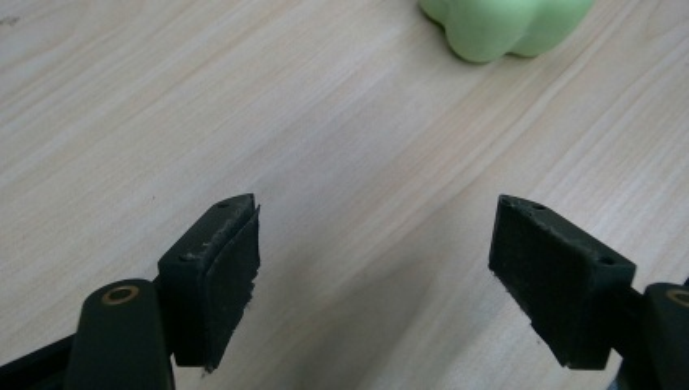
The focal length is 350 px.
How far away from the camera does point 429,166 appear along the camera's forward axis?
137mm

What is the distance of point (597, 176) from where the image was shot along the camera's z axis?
0.450ft

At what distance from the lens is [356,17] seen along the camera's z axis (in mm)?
156

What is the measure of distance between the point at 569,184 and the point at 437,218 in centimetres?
5.5

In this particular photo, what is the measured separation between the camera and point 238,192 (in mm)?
132

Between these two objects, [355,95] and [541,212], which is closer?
[541,212]

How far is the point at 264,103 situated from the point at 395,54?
6.0cm

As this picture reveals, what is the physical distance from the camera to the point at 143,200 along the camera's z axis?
0.427ft

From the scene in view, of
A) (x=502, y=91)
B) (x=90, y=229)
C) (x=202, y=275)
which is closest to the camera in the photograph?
(x=202, y=275)

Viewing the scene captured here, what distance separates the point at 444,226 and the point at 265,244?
6.6 centimetres

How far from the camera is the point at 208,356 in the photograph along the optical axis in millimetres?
68

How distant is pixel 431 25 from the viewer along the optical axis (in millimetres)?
156

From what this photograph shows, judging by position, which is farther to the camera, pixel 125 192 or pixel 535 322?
pixel 125 192

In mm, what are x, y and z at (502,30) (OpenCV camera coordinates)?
(57, -59, 125)

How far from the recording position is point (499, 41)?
13.0 centimetres

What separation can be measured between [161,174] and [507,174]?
0.13 metres

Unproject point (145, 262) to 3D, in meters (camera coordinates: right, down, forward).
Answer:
(-0.070, 0.024, 0.124)

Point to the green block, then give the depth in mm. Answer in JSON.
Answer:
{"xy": [506, 26], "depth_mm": 124}
